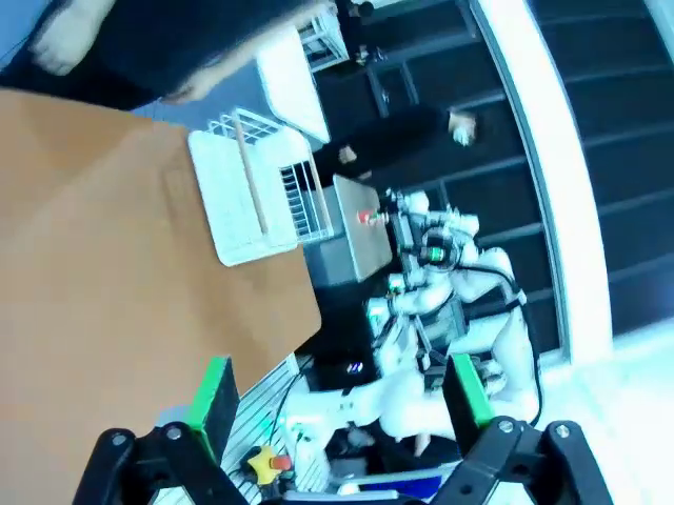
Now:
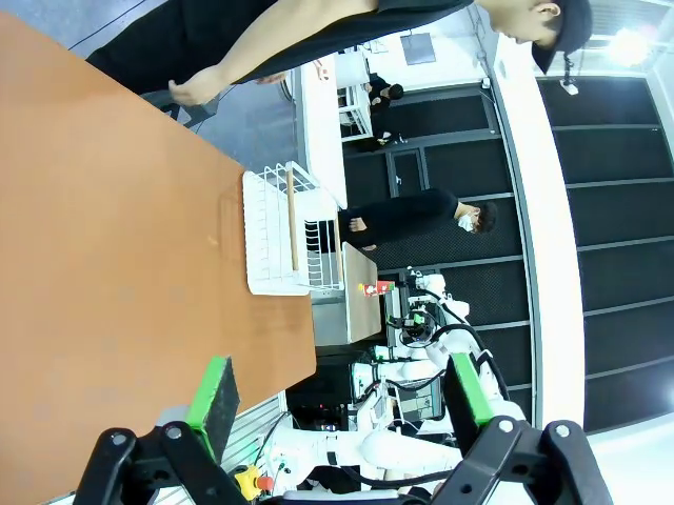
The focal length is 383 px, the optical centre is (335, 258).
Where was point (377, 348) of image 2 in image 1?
[391, 277]
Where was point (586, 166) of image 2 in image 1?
[579, 59]
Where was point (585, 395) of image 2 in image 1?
[609, 296]
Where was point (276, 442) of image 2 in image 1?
[290, 411]
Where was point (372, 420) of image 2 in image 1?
[396, 355]
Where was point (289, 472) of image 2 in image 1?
[309, 441]
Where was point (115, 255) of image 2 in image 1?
[41, 280]
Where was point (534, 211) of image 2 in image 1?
[531, 111]
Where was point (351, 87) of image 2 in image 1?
[316, 15]
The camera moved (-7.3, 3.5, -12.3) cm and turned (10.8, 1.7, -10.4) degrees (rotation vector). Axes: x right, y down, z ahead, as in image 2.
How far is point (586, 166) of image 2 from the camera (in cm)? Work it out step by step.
Same point in image 1: (579, 59)
Lens distortion: too large to triangulate
Depth ≈ 425.0 cm
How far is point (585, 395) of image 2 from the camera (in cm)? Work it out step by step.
Same point in image 1: (609, 296)
Lens distortion: too large to triangulate
Depth ≈ 401.4 cm
